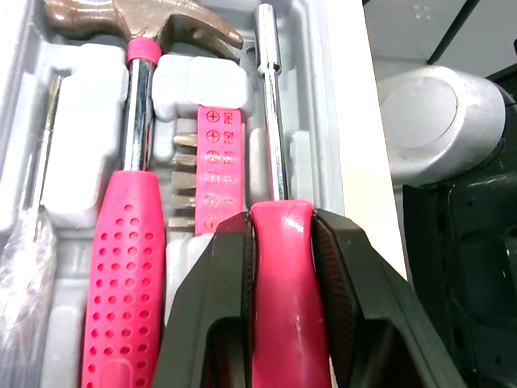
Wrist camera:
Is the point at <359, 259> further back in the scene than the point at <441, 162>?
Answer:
no
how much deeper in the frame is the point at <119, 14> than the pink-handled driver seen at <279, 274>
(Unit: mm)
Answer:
43mm
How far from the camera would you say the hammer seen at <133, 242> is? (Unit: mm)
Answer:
101mm
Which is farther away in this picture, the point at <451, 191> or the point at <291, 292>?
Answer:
the point at <451, 191>
